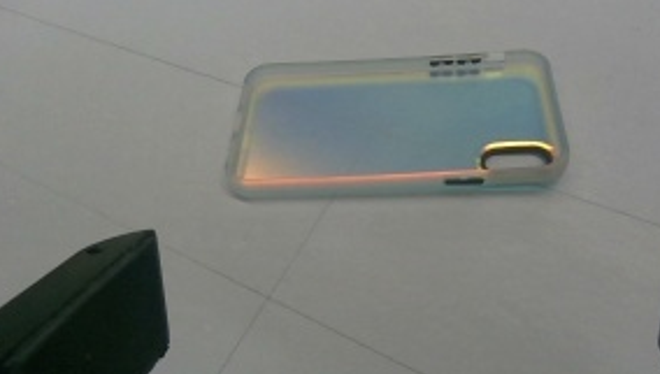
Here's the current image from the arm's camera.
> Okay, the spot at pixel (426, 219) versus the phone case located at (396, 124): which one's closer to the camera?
the spot at pixel (426, 219)
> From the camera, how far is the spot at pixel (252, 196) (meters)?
approximately 0.231 m
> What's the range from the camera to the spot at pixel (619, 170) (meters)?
approximately 0.206 m
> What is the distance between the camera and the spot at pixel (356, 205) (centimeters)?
approximately 21.9 cm
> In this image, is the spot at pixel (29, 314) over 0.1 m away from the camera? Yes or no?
no
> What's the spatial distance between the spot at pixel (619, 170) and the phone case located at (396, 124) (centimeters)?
approximately 10.0 cm
